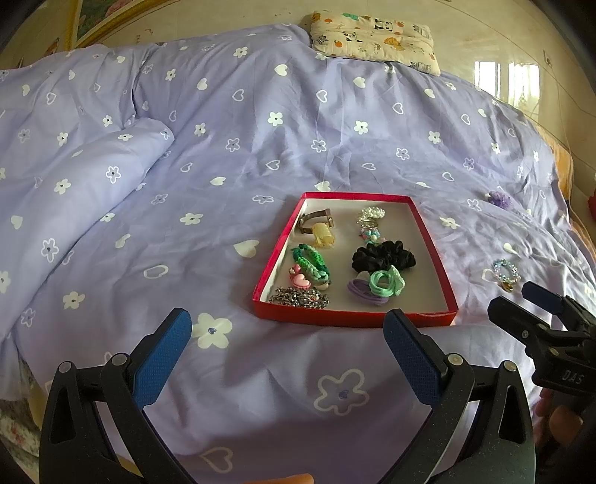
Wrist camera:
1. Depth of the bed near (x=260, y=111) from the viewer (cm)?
Depth: 55.3 cm.
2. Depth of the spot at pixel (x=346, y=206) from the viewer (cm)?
Depth: 42.6 cm.
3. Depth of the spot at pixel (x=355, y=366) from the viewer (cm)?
Depth: 15.6 cm.
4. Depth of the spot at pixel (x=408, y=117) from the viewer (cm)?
Depth: 54.7 cm.
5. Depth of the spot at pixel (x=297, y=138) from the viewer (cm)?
Depth: 57.4 cm.
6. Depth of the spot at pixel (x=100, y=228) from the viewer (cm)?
Depth: 37.3 cm.
